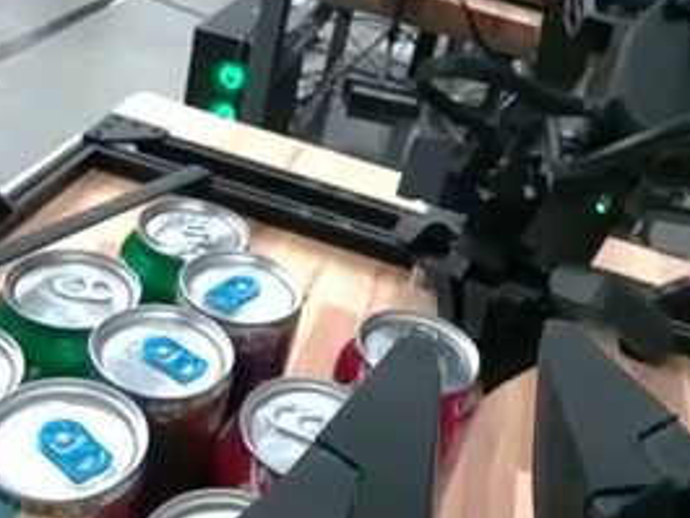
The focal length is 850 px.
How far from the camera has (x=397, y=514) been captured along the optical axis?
0.220 feet

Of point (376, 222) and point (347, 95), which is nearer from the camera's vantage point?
point (376, 222)

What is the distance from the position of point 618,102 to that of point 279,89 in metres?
1.902

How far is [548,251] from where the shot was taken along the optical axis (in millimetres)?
407

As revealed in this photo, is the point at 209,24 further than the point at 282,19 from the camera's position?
Yes

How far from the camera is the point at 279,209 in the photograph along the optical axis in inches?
29.75

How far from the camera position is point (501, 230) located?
0.413 meters

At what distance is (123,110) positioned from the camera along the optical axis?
2.824 feet

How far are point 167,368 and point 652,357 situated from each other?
0.689ft

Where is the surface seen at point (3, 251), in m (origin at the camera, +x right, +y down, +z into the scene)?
(-0.136, -0.003, 0.338)

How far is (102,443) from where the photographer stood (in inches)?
10.56

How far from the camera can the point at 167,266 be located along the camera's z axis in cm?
37.9

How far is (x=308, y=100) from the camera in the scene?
2.601m

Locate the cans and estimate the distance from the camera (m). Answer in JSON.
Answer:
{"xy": [79, 417], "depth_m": 0.275}

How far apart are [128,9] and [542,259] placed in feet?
11.958

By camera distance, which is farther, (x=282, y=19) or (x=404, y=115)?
(x=404, y=115)

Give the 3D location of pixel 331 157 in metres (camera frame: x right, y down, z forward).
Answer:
(-0.013, -0.107, 0.887)

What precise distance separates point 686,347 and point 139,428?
0.575 meters
